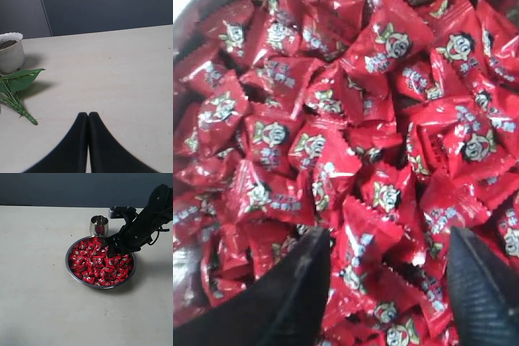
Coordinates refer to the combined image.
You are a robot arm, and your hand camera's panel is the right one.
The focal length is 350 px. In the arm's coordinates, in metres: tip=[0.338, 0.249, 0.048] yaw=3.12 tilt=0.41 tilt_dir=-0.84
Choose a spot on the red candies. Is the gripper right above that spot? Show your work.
Red candies: pixel (378, 144)
Where the gripper would land: (408, 232)
Error right in the image ≈ -0.019 m
Error up in the image ≈ 0.036 m
Image right, in the arm's axes = (cos(yaw), sin(yaw)) = (cos(3.12), sin(3.12)) = (-1.000, 0.022)
Image up, in the arm's axes = (-sin(yaw), cos(yaw)) = (-0.022, -1.000)
Move = error right × image right + error up × image up = -0.019 × (-1.000, 0.022) + 0.036 × (-0.022, -1.000) = (0.018, -0.036) m
New position = tip + move = (0.338, 0.249) + (0.018, -0.036) = (0.356, 0.213) m
Distance to move = √(0.018² + (-0.036)²) = 0.040 m
Lined up (within 0.02 m)? 0.040 ≥ 0.02, so no
